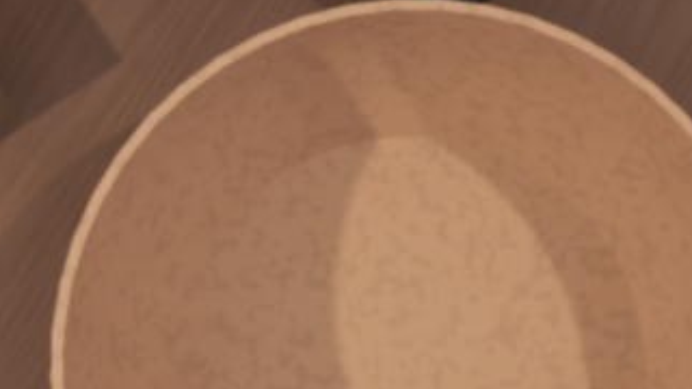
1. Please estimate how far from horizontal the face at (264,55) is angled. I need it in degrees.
about 86°
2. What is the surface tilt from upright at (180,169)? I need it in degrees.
about 15°
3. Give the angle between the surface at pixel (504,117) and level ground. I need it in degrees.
about 65°
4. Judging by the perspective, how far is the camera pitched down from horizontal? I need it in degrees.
about 80°
